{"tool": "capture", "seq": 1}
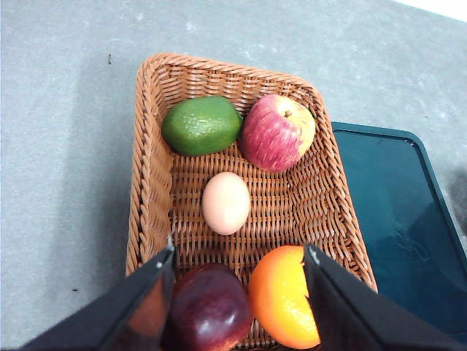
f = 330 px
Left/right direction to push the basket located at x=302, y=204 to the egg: left.
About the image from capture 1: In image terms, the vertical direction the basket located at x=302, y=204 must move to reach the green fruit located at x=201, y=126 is up.
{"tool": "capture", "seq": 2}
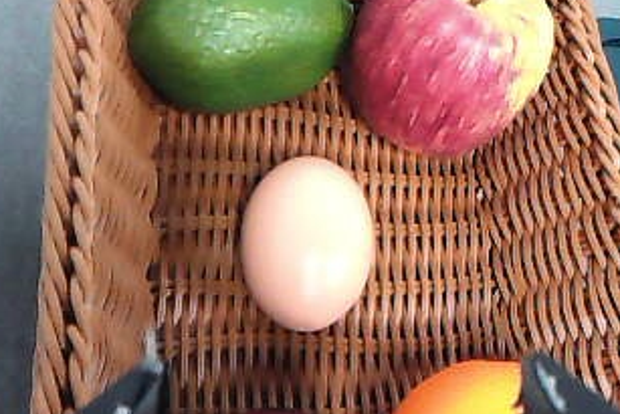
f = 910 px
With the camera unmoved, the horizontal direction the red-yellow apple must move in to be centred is left.
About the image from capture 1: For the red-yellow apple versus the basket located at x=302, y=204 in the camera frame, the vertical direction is up.
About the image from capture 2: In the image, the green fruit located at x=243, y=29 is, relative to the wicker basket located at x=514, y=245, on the left.
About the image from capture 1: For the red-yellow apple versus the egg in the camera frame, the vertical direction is up.
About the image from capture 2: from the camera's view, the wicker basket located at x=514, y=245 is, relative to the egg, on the right.
